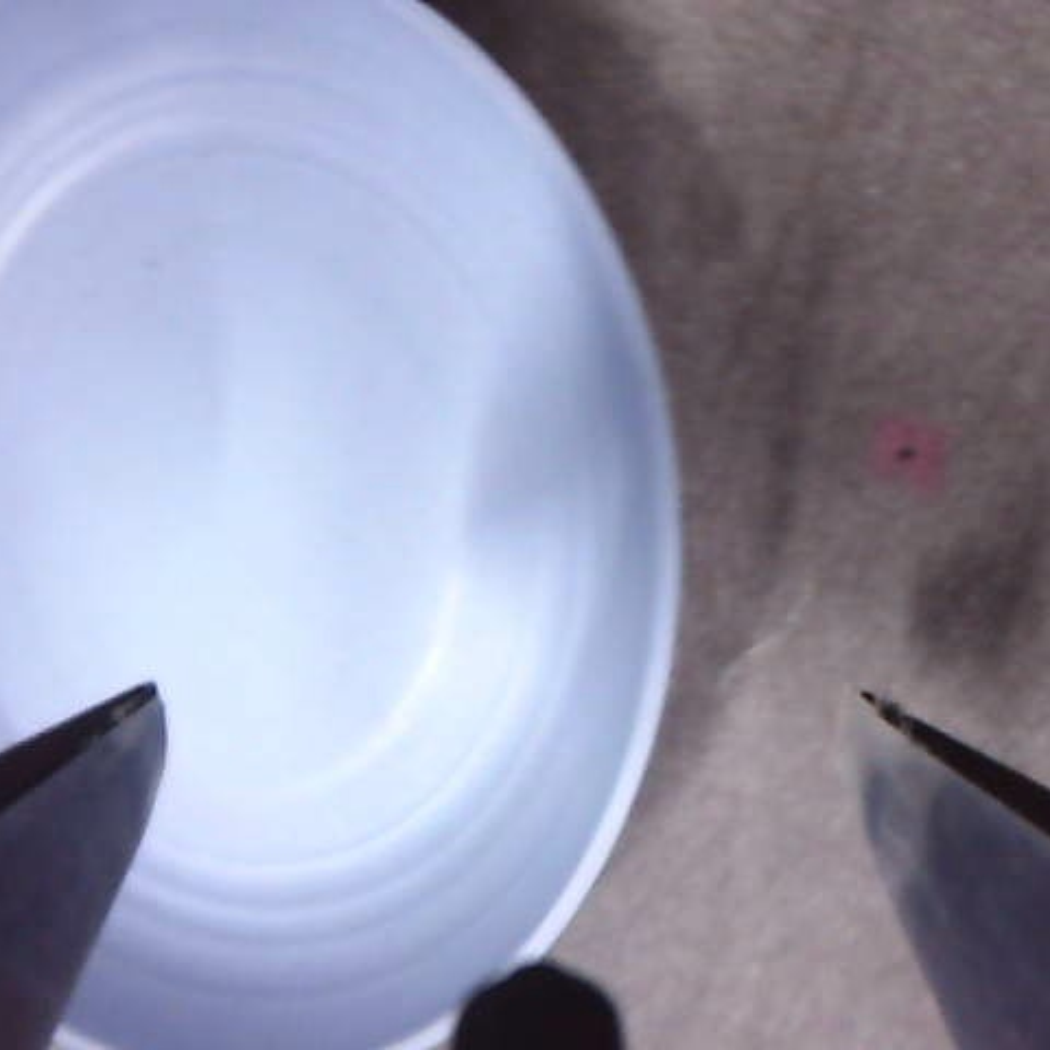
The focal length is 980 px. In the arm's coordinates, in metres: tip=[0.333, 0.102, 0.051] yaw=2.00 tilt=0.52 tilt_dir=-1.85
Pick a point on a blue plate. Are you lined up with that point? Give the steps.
Blue plate: at (226, 504)
Where the gripper would land: (615, 663)
Gap right in the picture ≈ -0.082 m
Gap up in the picture ≈ 0.025 m
Picture right, in the arm's axes = (cos(yaw), sin(yaw)) = (cos(2.00), sin(2.00)) = (-0.416, 0.909)
Picture up, in the arm's axes = (-sin(yaw), cos(yaw)) = (-0.909, -0.416)
Move = gap right × picture right + gap up × picture up = -0.082 × (-0.416, 0.909) + 0.025 × (-0.909, -0.416) = (0.011, -0.085) m
Goal = tip + move = (0.333, 0.102) + (0.011, -0.085) = (0.344, 0.017) m
Distance to move = √(0.011² + (-0.085)²) = 0.086 m
Lined up (within 0.02 m)? 0.086 ≥ 0.02, so no
